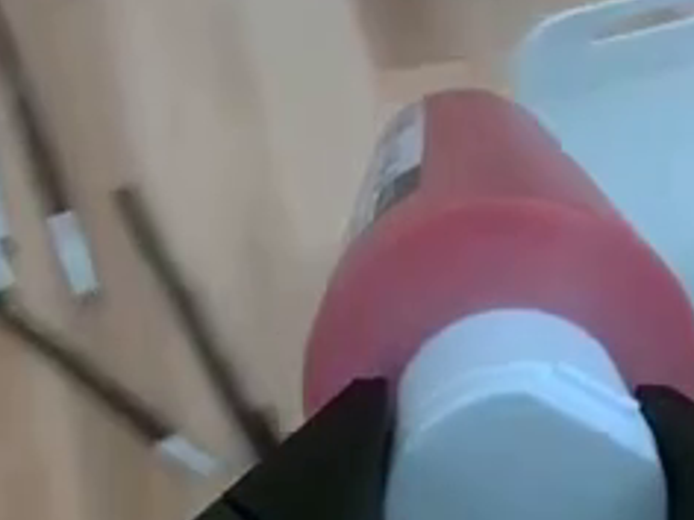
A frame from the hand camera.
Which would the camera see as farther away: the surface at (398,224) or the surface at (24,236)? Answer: Between the surface at (398,224) and the surface at (24,236), the greater distance from the camera belongs to the surface at (24,236).
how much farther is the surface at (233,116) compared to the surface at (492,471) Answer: The front-to-back separation from the surface at (492,471) back to the surface at (233,116) is 0.277 m.
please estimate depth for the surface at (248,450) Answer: The surface at (248,450) lies at roughly 0.343 m from the camera.
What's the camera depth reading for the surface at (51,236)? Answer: The camera's distance to the surface at (51,236) comes out to 0.348 m.
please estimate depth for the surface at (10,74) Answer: From the viewpoint of this photo, the surface at (10,74) is 0.357 m away.
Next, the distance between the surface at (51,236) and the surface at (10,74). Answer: A straight line from the surface at (51,236) to the surface at (10,74) would be 0.062 m long.
